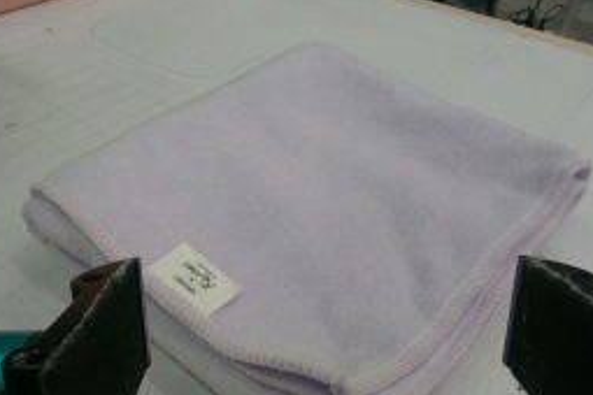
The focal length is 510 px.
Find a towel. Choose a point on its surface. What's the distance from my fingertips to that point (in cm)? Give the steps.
Where the fingertips would meet: at (313, 298), depth ~ 11.2 cm
Towel: at (352, 198), depth ~ 21.5 cm
Ahead = object depth - fingertip depth = 21.5 - 11.2 = 10.3 cm
Right of the fingertips ~ 2.4 cm
Down from the fingertips ~ -3.6 cm
Distance = sqrt(ahead**2 + right**2 + down**2) = sqrt(10.3**2 + 2.4**2 + (-3.6)**2) = 11.2 cm
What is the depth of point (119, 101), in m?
0.33
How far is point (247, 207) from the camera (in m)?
0.21
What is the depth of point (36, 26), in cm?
40.9
